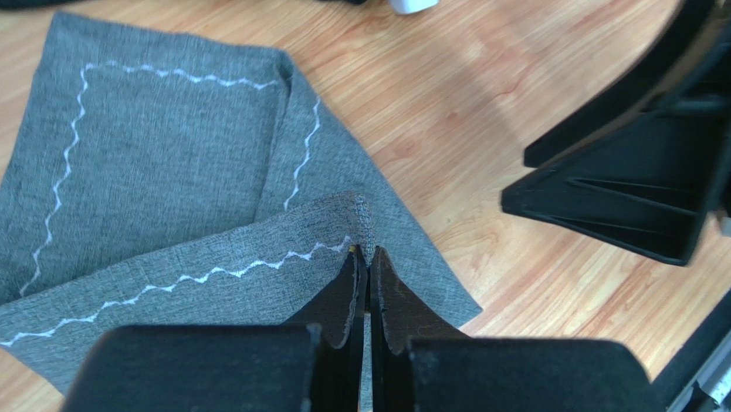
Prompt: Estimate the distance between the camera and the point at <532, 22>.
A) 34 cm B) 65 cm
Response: A) 34 cm

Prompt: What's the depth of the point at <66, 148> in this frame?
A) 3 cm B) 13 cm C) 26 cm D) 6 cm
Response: C) 26 cm

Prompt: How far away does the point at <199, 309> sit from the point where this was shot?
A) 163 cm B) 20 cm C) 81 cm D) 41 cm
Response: B) 20 cm

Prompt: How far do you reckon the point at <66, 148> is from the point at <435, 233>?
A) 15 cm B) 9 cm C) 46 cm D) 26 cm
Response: D) 26 cm

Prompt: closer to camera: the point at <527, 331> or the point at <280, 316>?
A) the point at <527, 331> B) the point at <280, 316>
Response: B) the point at <280, 316>

